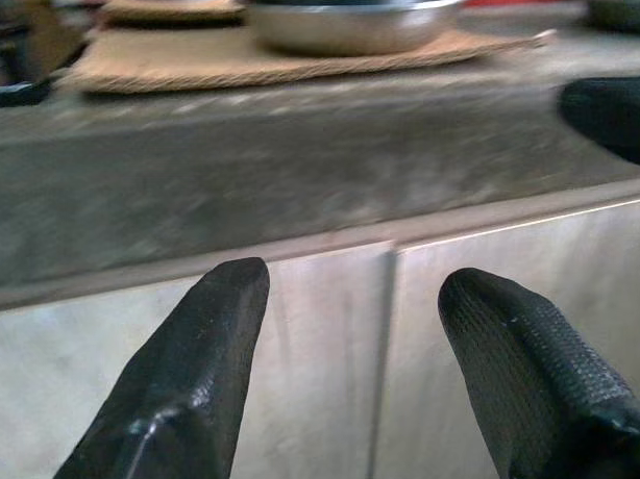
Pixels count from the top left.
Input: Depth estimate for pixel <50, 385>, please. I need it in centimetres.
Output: 27.0cm
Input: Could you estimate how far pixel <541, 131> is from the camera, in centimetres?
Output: 25.1cm
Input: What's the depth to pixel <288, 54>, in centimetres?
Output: 26.6cm
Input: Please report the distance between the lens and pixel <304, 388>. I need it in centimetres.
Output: 33.8cm
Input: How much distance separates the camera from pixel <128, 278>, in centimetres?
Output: 23.9cm
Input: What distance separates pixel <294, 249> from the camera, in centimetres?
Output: 25.6cm
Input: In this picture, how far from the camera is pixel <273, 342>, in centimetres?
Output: 29.8cm
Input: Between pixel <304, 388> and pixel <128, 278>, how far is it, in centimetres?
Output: 16.8cm
